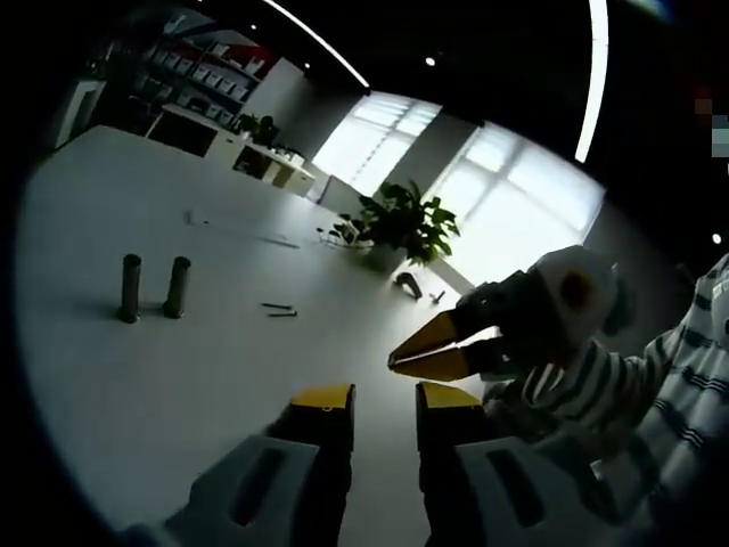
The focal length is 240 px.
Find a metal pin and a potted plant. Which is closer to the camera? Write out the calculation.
Metal pin: at (175, 312), depth ≈ 18.3 cm
Potted plant: at (401, 228), depth ≈ 85.9 cm
Compare the depths: 18.3 < 85.9
Answer: metal pin
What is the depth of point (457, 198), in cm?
257.7
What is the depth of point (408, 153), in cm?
288.7
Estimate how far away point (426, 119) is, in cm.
293.8
